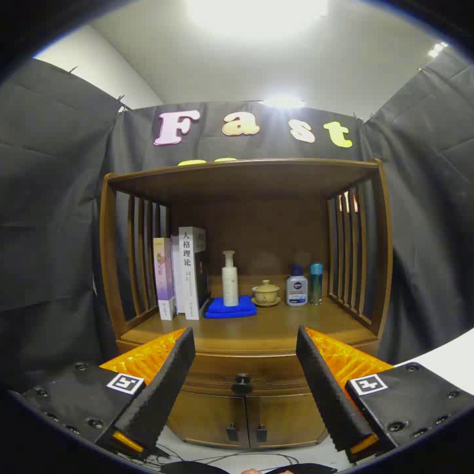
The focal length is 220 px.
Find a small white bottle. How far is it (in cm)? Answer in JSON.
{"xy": [297, 282], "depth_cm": 58.8}
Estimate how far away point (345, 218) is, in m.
0.527
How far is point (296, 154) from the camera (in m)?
1.181
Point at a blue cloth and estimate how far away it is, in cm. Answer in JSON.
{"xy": [218, 310], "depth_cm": 52.1}
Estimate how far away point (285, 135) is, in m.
1.188
